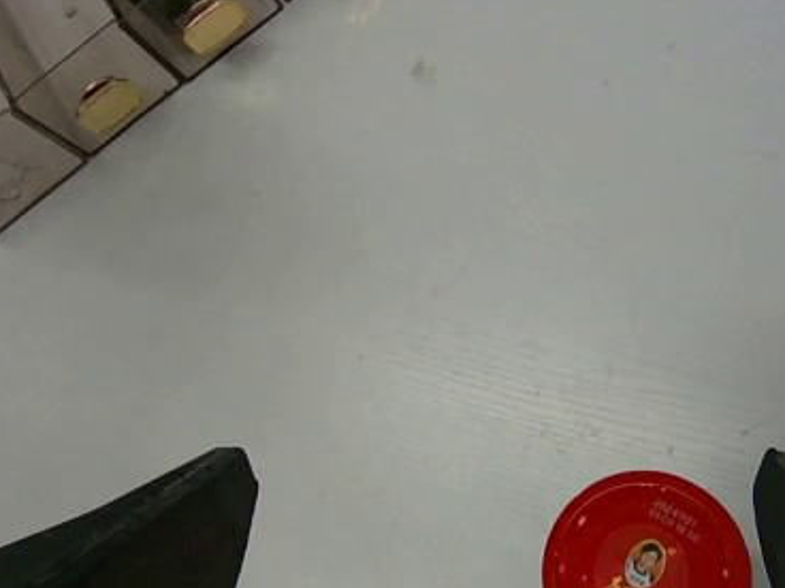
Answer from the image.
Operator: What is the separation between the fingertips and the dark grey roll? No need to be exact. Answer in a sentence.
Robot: I can't tell, because I don't see any dark grey roll.
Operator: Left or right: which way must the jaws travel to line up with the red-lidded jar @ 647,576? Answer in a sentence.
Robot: Relative to the gripper, the red-lidded jar @ 647,576 is on the right.
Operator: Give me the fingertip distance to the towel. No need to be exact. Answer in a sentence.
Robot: The camera can't see the towel from here.
